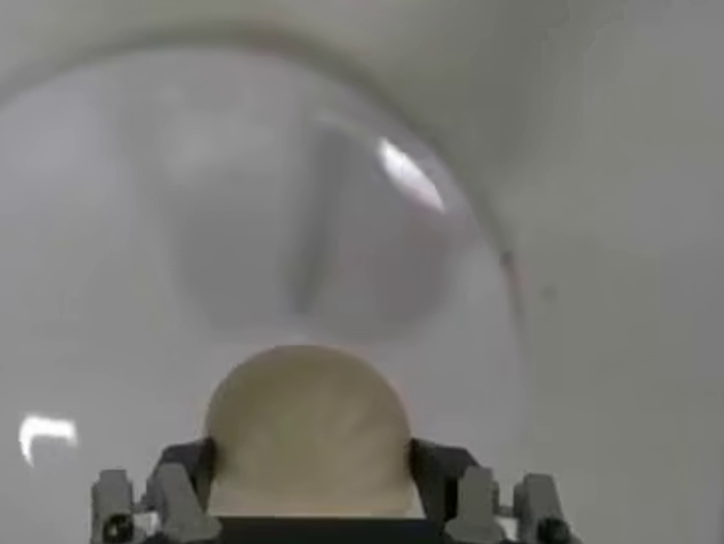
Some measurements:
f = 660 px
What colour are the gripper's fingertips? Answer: Black
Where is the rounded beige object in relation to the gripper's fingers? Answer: It is between the gripper's two fingers.
What's the distance to the plate seen at (37, 308) from the camera position? Use millimeters. Answer: About 302 millimetres.
Compare the depth of the spot at (490, 217) and the spot at (47, 267). Which is farther? Answer: The spot at (490, 217).
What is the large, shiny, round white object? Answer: A plate
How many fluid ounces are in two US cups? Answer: 16 fluid ounces
